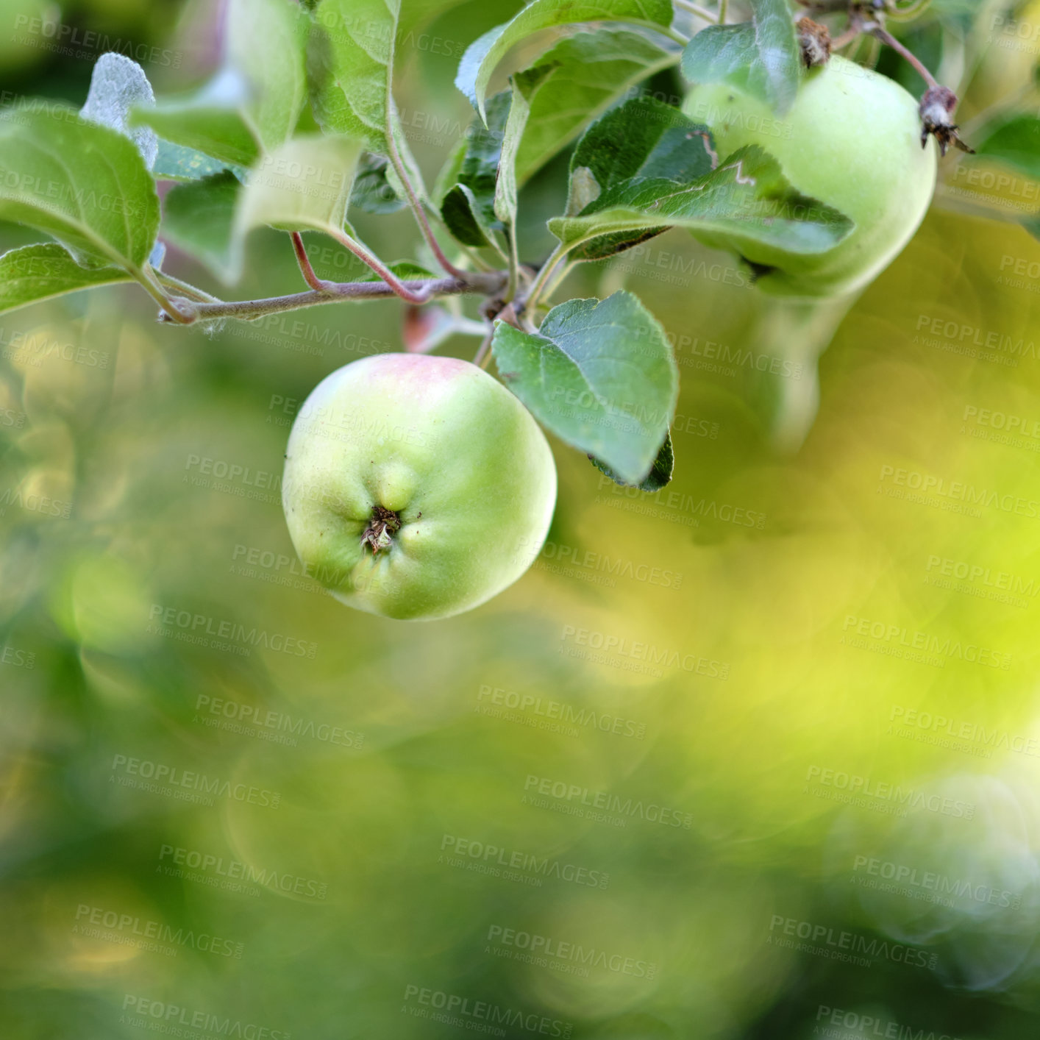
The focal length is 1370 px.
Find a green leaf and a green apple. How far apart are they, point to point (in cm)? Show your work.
Green leaf: at (707, 209), depth ≈ 30.5 cm
Green apple: at (417, 485), depth ≈ 32.7 cm
Offset in the image plane ≈ 9.0 cm
Depth offset = 32.7 − 30.5 = 2.2 cm
Total distance = √(offset in the image plane² + depth offset²) = √(9.0² + 2.2²) = 9.3 cm
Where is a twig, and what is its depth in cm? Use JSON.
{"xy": [353, 293], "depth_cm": 34.4}
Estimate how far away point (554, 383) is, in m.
0.298
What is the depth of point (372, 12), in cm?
31.7
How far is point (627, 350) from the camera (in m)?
0.298
